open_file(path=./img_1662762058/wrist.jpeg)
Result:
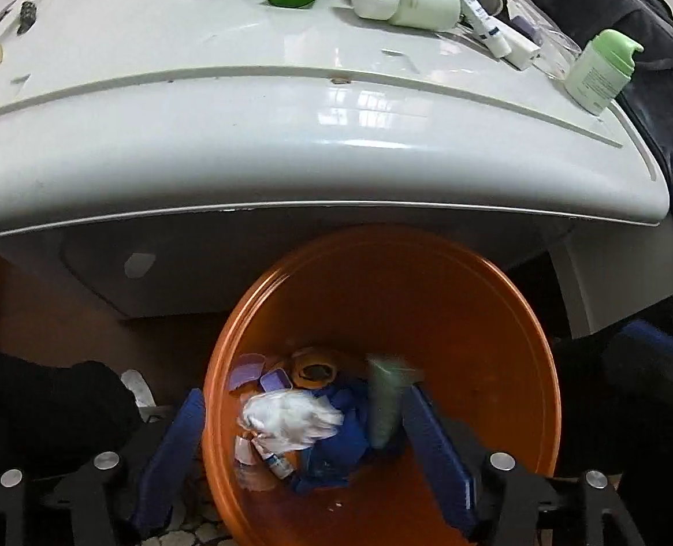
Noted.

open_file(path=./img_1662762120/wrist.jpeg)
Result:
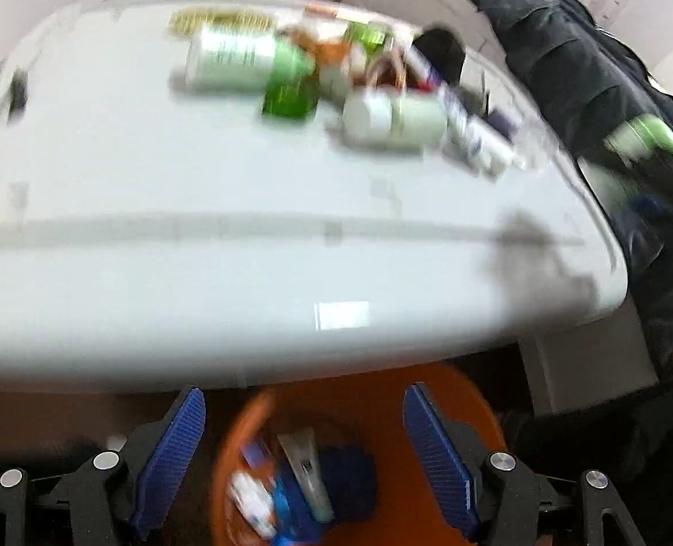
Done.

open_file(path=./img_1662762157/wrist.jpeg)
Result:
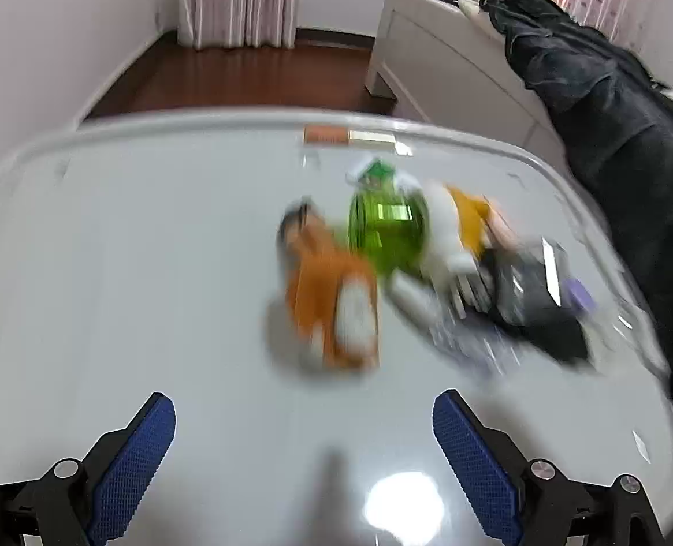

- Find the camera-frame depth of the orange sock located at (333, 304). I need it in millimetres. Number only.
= 162
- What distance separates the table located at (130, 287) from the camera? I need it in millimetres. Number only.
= 185
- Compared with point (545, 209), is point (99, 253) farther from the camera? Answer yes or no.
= No
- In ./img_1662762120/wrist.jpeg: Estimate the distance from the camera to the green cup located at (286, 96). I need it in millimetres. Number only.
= 225
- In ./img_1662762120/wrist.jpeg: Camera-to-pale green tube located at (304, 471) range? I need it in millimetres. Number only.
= 385
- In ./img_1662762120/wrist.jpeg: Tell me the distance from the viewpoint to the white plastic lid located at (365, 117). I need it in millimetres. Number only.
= 217
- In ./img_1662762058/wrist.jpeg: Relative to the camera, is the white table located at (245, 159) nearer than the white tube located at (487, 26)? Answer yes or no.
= Yes
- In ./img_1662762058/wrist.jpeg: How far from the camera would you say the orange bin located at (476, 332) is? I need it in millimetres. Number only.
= 265
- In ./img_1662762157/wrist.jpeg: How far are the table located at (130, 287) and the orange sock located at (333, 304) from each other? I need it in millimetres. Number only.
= 122
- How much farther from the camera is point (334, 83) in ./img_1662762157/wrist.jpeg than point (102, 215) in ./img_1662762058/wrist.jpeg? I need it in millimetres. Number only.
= 1211
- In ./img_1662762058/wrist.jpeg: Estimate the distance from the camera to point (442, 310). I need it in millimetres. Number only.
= 279
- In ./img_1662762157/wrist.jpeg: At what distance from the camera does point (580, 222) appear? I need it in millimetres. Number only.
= 332
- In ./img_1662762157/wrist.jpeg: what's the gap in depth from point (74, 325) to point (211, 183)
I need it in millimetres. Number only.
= 89
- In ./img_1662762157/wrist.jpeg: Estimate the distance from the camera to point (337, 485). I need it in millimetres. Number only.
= 143
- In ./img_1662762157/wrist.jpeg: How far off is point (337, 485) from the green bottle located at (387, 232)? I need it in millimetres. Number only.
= 141
